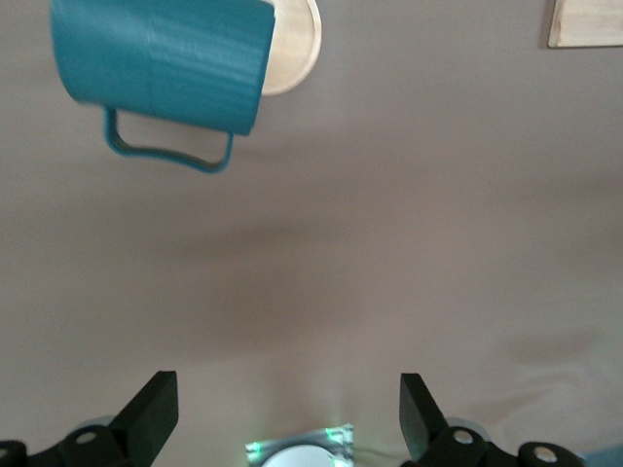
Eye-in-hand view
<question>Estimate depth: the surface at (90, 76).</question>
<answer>264 millimetres</answer>
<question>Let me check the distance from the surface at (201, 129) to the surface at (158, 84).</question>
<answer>190 millimetres</answer>
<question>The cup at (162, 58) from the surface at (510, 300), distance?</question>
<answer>647 millimetres</answer>
